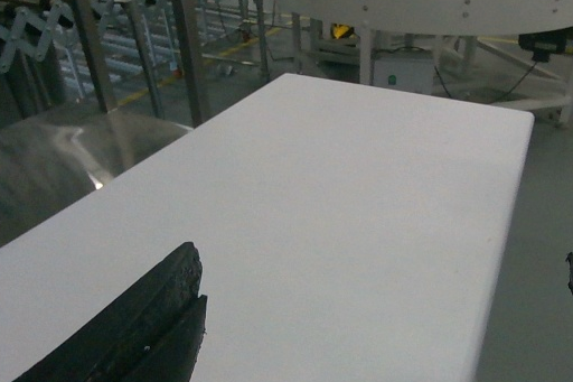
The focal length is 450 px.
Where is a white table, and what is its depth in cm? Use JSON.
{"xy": [353, 192], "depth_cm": 58.9}
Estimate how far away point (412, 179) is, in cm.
61.6
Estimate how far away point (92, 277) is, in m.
0.46
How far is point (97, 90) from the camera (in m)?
1.36
